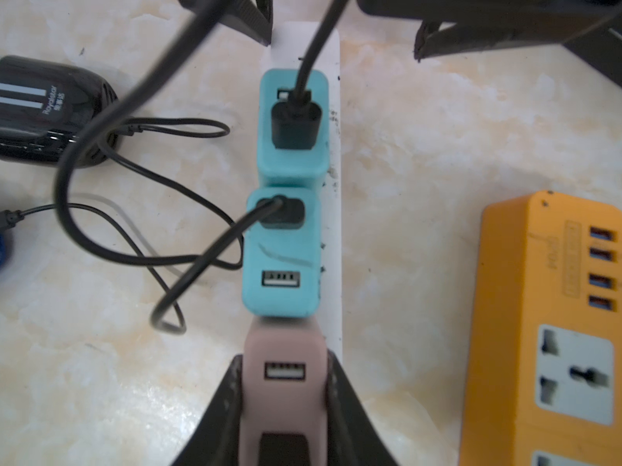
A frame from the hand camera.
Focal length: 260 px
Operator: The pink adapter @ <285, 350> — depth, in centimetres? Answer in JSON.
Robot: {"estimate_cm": 8.0}
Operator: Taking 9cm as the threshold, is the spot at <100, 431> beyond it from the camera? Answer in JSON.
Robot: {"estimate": true}
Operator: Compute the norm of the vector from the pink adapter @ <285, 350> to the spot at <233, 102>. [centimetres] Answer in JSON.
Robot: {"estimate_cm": 14.7}
